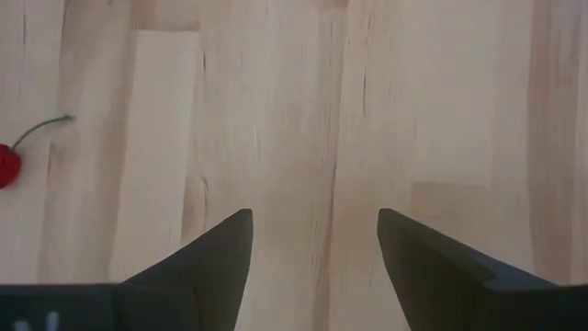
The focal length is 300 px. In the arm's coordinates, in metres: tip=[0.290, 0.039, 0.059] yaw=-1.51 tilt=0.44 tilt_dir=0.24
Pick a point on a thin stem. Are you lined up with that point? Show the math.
Thin stem: at (66, 118)
Where the gripper would land: (319, 206)
Gap right in the picture ≈ -0.167 m
Gap up in the picture ≈ 0.057 m
Picture right, in the arm's axes = (cos(yaw), sin(yaw)) = (cos(-1.51), sin(-1.51)) = (0.061, -0.998)
Picture up, in the arm's axes = (-sin(yaw), cos(yaw)) = (0.998, 0.061)
Move = gap right * picture right + gap up * picture up = -0.167 * (0.061, -0.998) + 0.057 * (0.998, 0.061) = (0.047, 0.170) m
Target = tip + move = (0.290, 0.039) + (0.047, 0.170) = (0.337, 0.209) m
Length of the move = sqrt(0.047^2 + 0.170^2) = 0.176 m
Lined up (within 0.02 m)? 0.176 >= 0.02, so no
